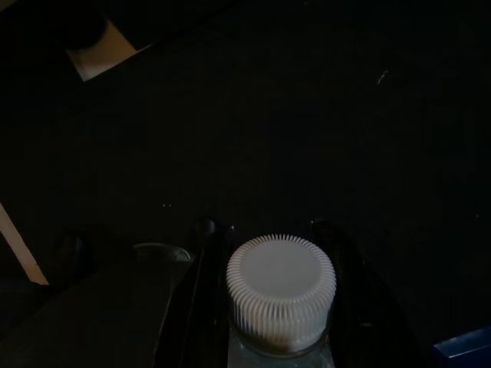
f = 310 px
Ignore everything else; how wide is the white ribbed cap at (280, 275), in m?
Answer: 0.024 m
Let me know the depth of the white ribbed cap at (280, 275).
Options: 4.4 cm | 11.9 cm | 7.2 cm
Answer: 7.2 cm
